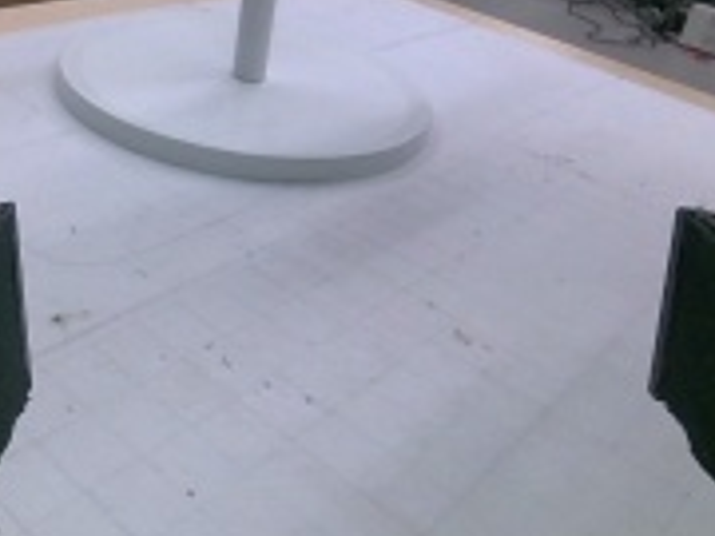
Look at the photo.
Going by depth from the camera, is the surface at (236,268) the nearer one relative to the surface at (264,383)?
Answer:
no
How far is the surface at (383,363) away from the surface at (264,383), in centimeters? Roughly is fine. Digits only.
Answer:
5
Of the surface at (446,41) and the surface at (466,287), which has the smaller depth?
Answer:
surface at (466,287)
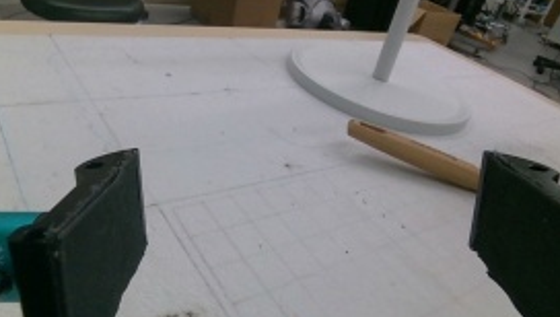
Going by depth from the camera, is the handle at (416,155) the nearer one relative to the surface at (517,7)?
Answer:
yes
How far is the surface at (421,161) away from the surface at (281,260), in centimeters? Roughly is fine. Digits only.
Answer:
16
Of the surface at (324,235) and the surface at (303,134), which has the smaller depth?
Answer:
surface at (324,235)
